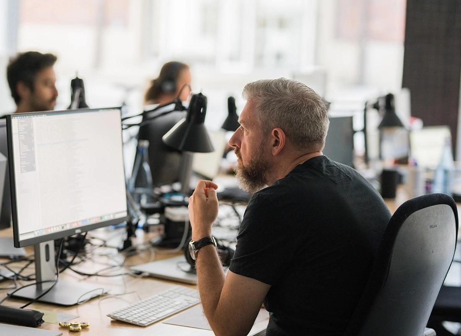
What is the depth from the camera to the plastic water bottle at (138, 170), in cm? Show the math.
Edges: (140, 140), (144, 189)
True size parallel to the image plane: about 25.1 cm
Size in pixels = sqrt((144 - 140)^2 + (189 - 140)^2) = 49 px
Focal length: about 580 px
Distance = focal length * true size / size in pixels = 580 * 25.1 / 49 = 297.1 cm
